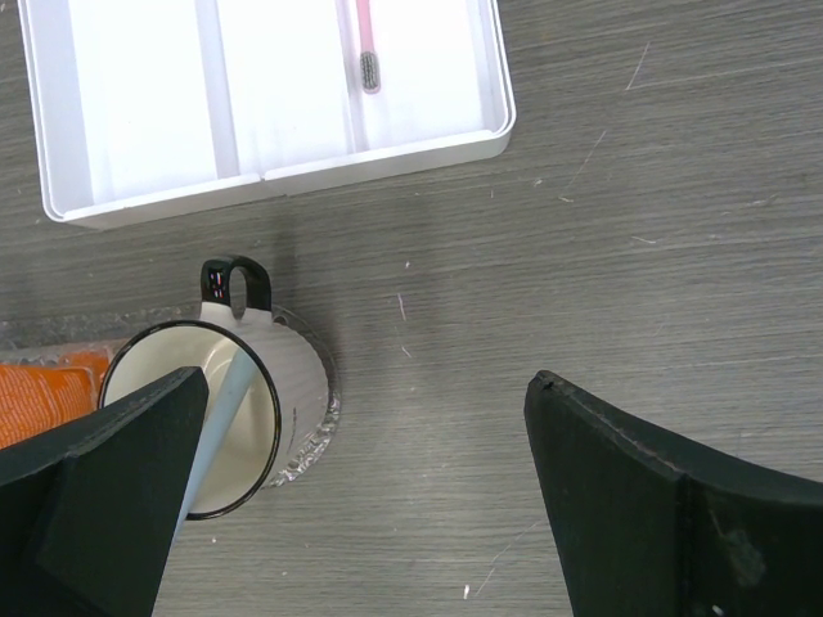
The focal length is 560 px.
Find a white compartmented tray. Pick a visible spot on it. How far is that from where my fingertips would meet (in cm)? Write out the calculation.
Where the fingertips would meet: pixel (359, 383), depth ≈ 14.9 cm
White compartmented tray: pixel (206, 109), depth ≈ 34.4 cm
Forward = object depth − fingertip depth = 34.4 − 14.9 = 19.5 cm
Right of the fingertips ≈ -9.9 cm
Down from the fingertips ≈ -14.6 cm
Distance = √(forward² + right² + down²) = √(19.5² + (-9.9)² + (-14.6)²) = 26.3 cm
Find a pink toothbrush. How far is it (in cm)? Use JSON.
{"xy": [368, 57], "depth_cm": 32.6}
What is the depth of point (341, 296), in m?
0.335
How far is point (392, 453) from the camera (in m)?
0.332
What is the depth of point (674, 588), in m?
0.077
